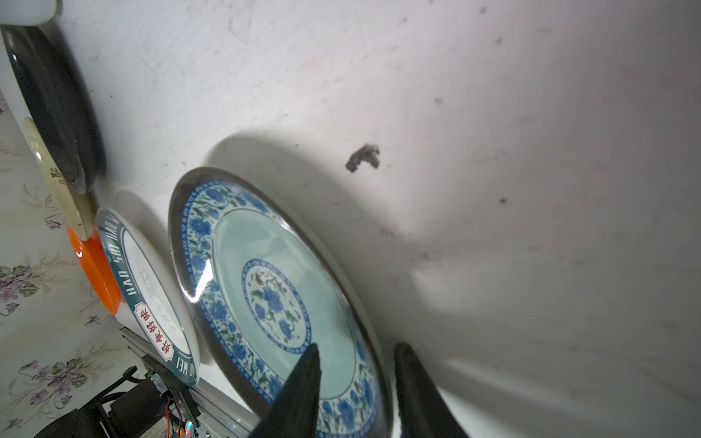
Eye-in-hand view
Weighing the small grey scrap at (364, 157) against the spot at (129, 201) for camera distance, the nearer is the small grey scrap at (364, 157).
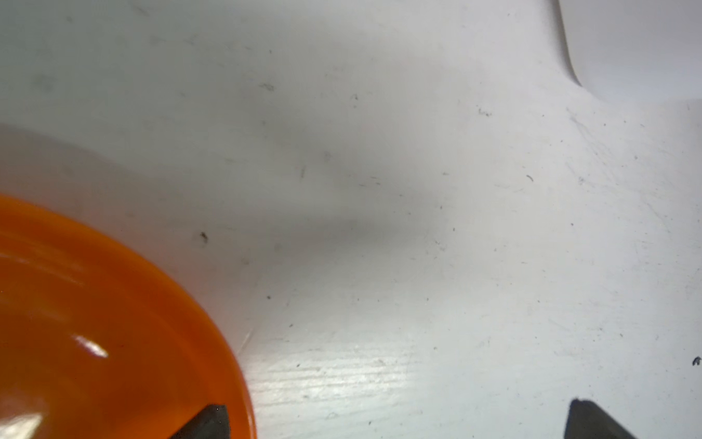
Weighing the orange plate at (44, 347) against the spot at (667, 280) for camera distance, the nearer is the orange plate at (44, 347).
